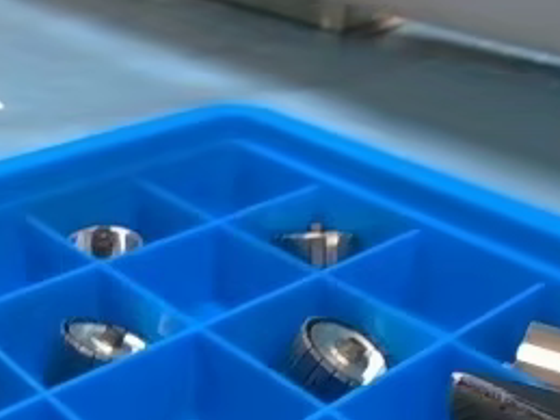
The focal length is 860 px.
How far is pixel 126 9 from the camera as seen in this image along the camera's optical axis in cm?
81.0

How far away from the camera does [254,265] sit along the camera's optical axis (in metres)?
0.311

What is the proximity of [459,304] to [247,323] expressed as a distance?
8.5 centimetres

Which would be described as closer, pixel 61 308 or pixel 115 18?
pixel 61 308

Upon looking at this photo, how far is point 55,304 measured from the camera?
0.864 ft

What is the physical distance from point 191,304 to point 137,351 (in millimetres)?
76

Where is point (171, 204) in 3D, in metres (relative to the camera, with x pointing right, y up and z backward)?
(-0.043, 0.002, -0.338)

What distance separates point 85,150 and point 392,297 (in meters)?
0.126

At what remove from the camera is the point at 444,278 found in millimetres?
316

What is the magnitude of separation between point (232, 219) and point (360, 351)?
80 millimetres

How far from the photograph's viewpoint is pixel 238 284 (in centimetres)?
31.3

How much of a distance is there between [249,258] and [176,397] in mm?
77

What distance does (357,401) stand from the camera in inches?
9.00

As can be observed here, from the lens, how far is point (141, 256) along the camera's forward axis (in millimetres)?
290

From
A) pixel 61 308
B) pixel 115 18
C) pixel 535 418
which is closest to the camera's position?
pixel 535 418

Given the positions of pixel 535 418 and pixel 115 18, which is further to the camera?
pixel 115 18

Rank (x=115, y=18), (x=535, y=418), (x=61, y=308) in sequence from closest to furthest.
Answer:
(x=535, y=418) < (x=61, y=308) < (x=115, y=18)

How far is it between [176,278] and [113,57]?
0.398 meters

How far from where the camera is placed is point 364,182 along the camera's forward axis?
348 millimetres

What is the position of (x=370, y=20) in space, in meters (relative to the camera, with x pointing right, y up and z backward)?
(0.073, 0.157, -0.768)

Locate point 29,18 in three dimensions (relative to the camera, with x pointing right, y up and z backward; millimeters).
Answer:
(-223, 171, -758)

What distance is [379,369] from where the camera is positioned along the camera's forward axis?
0.858 feet
